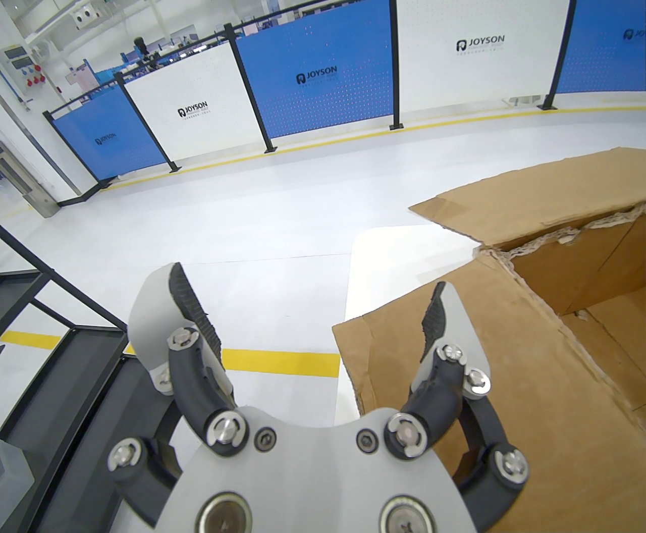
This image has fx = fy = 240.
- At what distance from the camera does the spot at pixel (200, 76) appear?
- 2.31 metres
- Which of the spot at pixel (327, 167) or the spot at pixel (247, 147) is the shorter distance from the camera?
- The spot at pixel (327, 167)
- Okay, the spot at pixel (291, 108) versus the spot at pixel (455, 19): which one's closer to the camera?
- The spot at pixel (455, 19)
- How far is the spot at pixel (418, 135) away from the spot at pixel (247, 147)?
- 1.92 metres
